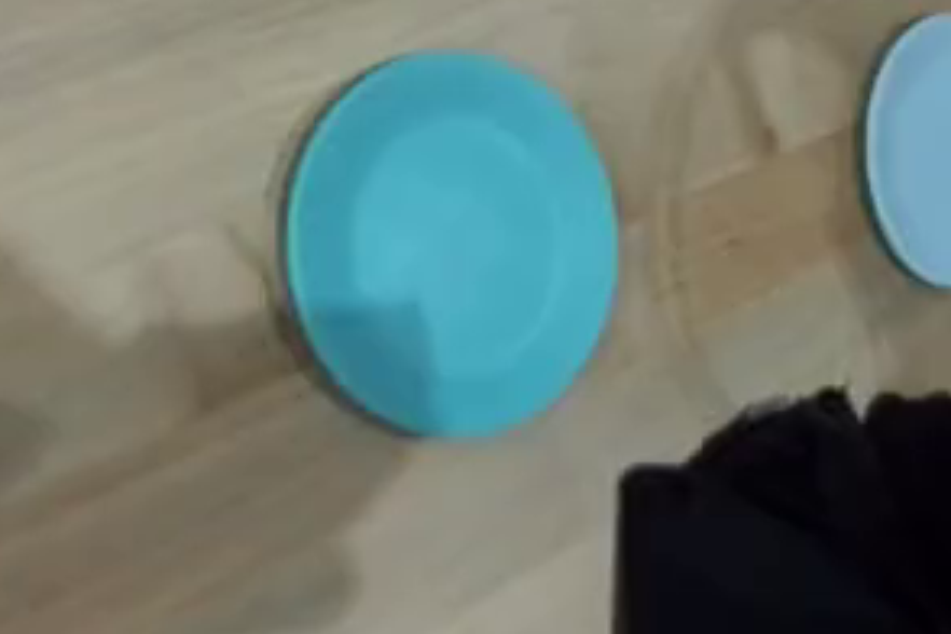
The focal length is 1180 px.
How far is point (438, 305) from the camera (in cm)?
35.4
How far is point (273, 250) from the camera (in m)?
0.327
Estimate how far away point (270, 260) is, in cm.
32.7
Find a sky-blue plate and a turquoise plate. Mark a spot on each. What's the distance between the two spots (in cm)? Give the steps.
Sky-blue plate: pixel (949, 150), depth ≈ 50.2 cm
Turquoise plate: pixel (451, 240), depth ≈ 35.6 cm
Gap across the image ≈ 20.2 cm
Depth gap = 50.2 - 35.6 = 14.6 cm
Distance = sqrt(gap across the image^2 + depth gap^2) = sqrt(20.2^2 + 14.6^2) = 24.9 cm
